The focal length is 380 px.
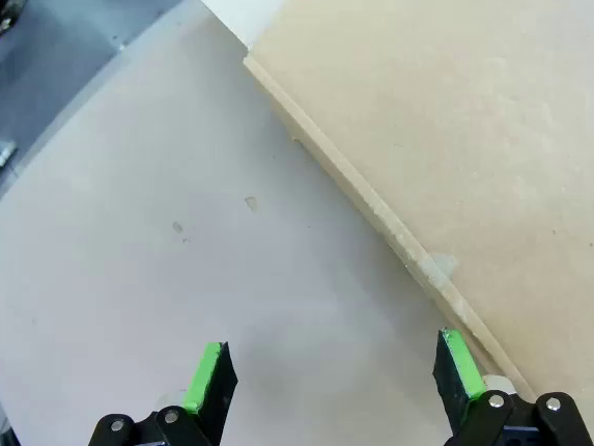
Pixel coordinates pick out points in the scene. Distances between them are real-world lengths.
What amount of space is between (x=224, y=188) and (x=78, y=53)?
1768 mm

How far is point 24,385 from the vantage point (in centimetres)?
28.7

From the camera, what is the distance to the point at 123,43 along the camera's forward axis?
4.653 feet

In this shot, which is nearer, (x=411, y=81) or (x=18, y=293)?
(x=411, y=81)

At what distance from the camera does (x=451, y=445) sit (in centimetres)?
7.5

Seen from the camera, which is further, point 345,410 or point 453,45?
point 345,410

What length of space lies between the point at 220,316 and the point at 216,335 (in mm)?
14

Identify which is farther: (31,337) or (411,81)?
(31,337)

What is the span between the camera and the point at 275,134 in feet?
0.874

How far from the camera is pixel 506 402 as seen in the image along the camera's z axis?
8.6 centimetres

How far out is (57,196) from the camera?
30.5cm

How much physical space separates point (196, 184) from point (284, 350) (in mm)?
136

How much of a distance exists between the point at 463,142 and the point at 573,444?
4.30 inches

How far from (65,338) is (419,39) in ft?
1.129

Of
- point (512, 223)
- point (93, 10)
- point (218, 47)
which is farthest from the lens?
point (93, 10)

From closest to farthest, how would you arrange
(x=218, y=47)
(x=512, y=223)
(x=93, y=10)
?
(x=512, y=223)
(x=218, y=47)
(x=93, y=10)

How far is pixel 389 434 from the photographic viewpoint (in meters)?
0.218

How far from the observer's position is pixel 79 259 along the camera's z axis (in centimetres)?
28.8

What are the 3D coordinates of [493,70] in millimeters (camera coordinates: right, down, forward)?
(78, -62, 128)

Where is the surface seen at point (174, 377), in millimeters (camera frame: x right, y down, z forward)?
(-92, 114, 255)

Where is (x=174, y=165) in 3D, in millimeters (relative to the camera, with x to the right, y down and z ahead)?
(-95, -45, 280)

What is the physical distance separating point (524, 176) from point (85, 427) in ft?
1.216

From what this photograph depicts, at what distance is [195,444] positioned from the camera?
3.21 inches
